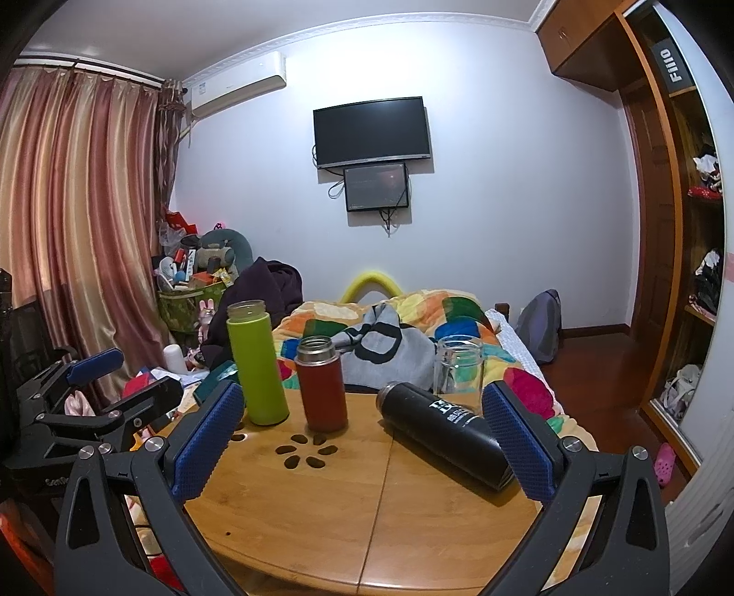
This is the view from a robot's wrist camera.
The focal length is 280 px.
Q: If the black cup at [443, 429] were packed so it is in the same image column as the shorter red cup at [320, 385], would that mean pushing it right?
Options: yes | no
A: no
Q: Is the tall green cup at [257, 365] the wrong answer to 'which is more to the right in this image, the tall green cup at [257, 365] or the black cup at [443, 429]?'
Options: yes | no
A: yes
